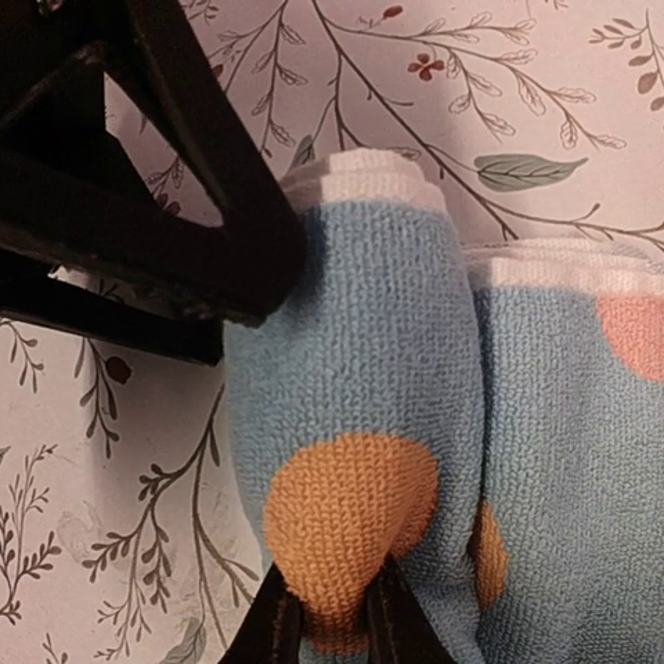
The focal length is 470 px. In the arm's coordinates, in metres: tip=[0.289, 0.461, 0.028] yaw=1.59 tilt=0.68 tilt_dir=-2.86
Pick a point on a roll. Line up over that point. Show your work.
Roll: at (329, 614)
Spot straight below the gripper: (352, 545)
Gap right in the picture ≈ 0.004 m
Gap up in the picture ≈ -0.001 m
Picture right, in the arm's axes = (cos(yaw), sin(yaw)) = (cos(1.59), sin(1.59)) = (-0.019, 1.000)
Picture up, in the arm's axes = (-sin(yaw), cos(yaw)) = (-1.000, -0.019)
Move = gap right × picture right + gap up × picture up = 0.004 × (-0.019, 1.000) + (-0.001) × (-1.000, -0.019) = (0.001, 0.004) m
Target = tip + move = (0.289, 0.461) + (0.001, 0.004) = (0.290, 0.465) m
Distance to move = √(0.001² + 0.004²) = 0.004 m
Lined up before moving (within 0.02 m)? 0.004 < 0.02, so yes
